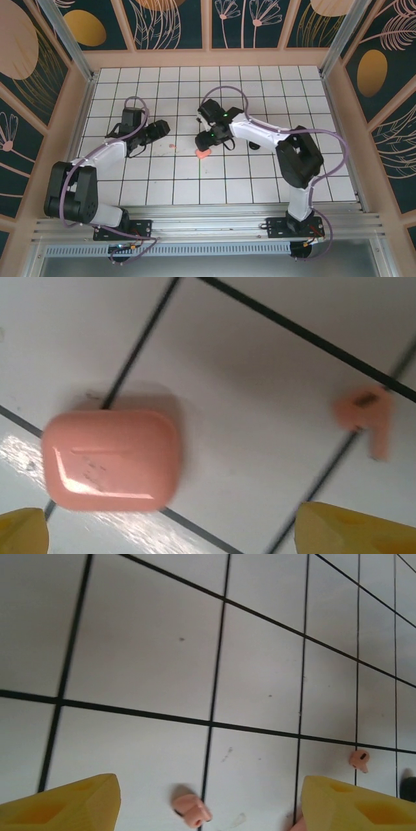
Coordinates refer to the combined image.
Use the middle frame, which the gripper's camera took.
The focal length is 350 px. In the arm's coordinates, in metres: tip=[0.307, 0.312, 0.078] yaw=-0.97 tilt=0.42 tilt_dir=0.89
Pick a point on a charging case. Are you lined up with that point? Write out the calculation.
Charging case: at (112, 460)
Spot straight below the gripper: (184, 467)
Offset right in the picture ≈ -0.028 m
Offset up in the picture ≈ 0.006 m
Picture right, in the arm's axes = (cos(yaw), sin(yaw)) = (cos(-0.97), sin(-0.97)) = (0.565, -0.825)
Picture up, in the arm's axes = (-sin(yaw), cos(yaw)) = (0.825, 0.565)
Move = offset right × picture right + offset up × picture up = -0.028 × (0.565, -0.825) + 0.006 × (0.825, 0.565) = (-0.011, 0.026) m
Goal = tip + move = (0.307, 0.312) + (-0.011, 0.026) = (0.296, 0.338) m
Length of the move = √((-0.011)² + 0.026²) = 0.028 m
Lined up (within 0.02 m)? 0.028 ≥ 0.02, so no
